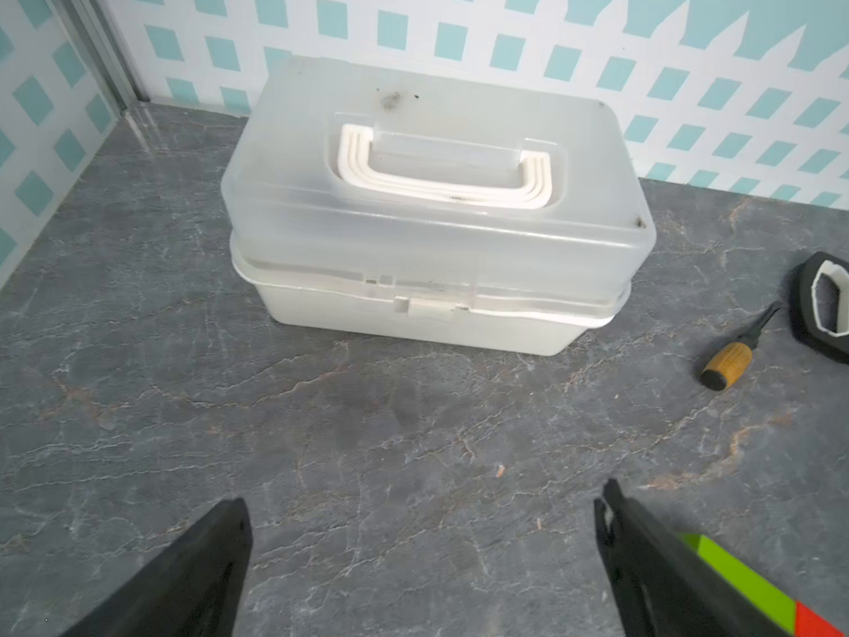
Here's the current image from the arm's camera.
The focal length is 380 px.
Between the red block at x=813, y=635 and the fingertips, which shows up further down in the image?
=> The red block at x=813, y=635
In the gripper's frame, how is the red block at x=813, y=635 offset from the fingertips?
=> 9.1 in to the right; 6.7 in down; 2.1 in forward
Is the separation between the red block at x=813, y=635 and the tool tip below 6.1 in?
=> No
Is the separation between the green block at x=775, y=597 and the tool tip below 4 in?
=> No
